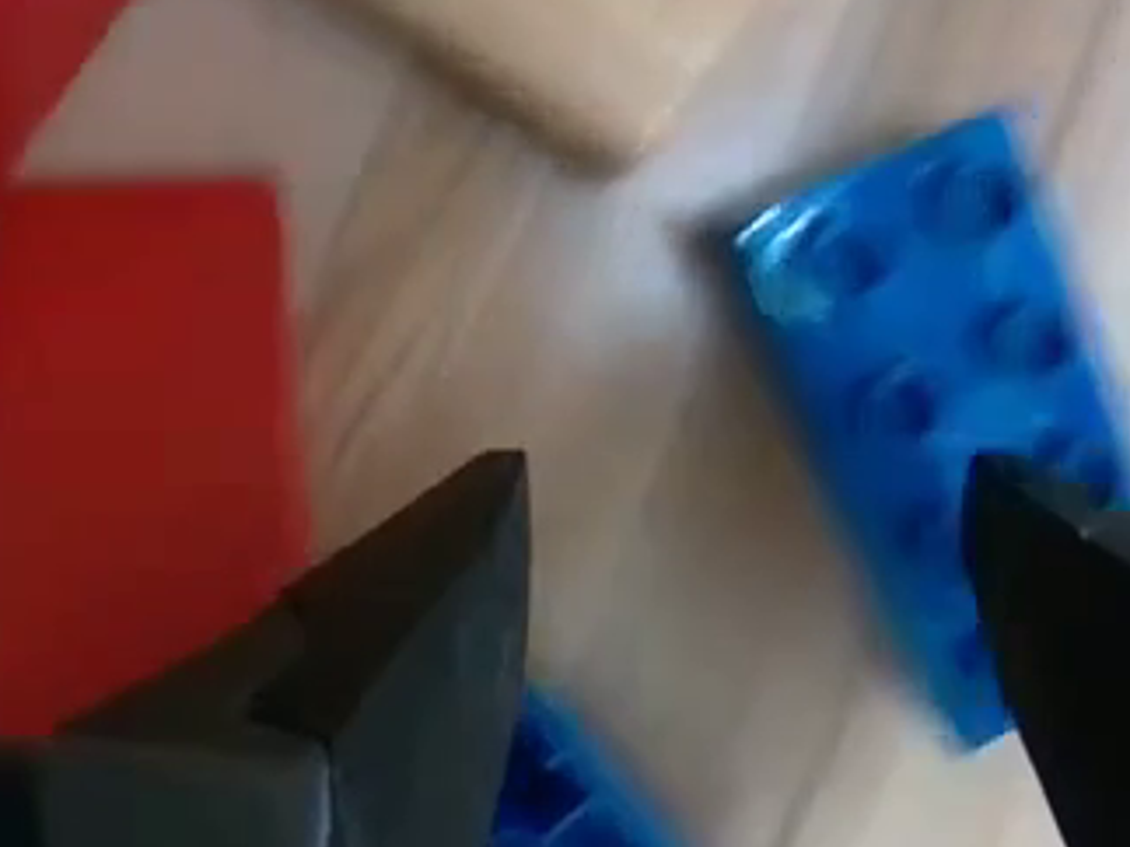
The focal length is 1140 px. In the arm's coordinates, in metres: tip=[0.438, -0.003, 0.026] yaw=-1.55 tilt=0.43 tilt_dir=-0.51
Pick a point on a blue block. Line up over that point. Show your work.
Blue block: pixel (914, 302)
Spot straight below the gripper: (699, 467)
Error right in the picture ≈ 0.020 m
Error up in the picture ≈ 0.019 m
Picture right, in the arm's axes = (cos(yaw), sin(yaw)) = (cos(-1.55), sin(-1.55)) = (0.021, -1.000)
Picture up, in the arm's axes = (-sin(yaw), cos(yaw)) = (1.000, 0.021)
Move = error right × picture right + error up × picture up = 0.020 × (0.021, -1.000) + 0.019 × (1.000, 0.021) = (0.019, -0.020) m
Target = tip + move = (0.438, -0.003) + (0.019, -0.020) = (0.457, -0.023) m
Length of the move = √(0.019² + (-0.020)²) = 0.028 m
Lined up already (within 0.02 m)? 0.028 ≥ 0.02, so no
